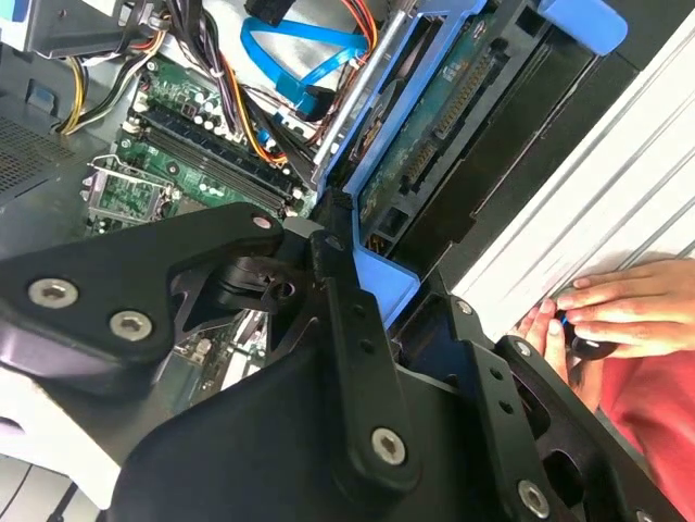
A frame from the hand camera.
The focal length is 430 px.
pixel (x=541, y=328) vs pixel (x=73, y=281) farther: pixel (x=541, y=328)
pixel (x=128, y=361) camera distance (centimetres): 6.1
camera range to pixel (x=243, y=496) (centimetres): 5.5
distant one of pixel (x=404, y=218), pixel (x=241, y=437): pixel (x=404, y=218)
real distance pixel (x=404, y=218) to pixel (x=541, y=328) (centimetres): 37.9
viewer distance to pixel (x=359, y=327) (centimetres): 8.4
